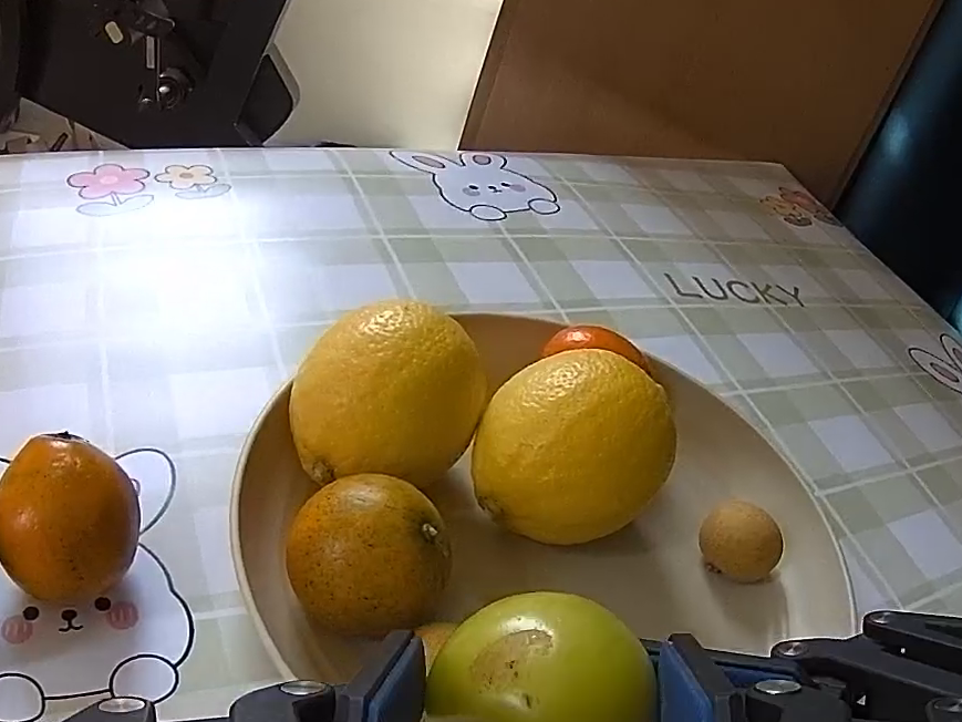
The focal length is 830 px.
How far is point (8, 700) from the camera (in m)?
0.18
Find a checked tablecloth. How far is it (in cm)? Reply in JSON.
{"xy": [1, 329], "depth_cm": 25.9}
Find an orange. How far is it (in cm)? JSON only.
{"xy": [64, 517], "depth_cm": 17.9}
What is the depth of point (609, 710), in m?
0.14
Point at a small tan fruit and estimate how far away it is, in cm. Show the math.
Pixel: (740, 542)
Edge pixels: (701, 522), (781, 561)
Span in the image = √((781 - 701)² + (561 - 522)²) = 89 px
True span ≈ 3.0 cm
Depth = focal length · true span / span in the image = 830 · 3.0 / 89 = 28.0 cm
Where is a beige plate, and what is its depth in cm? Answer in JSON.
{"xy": [665, 584], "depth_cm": 26.6}
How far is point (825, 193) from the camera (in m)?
0.65
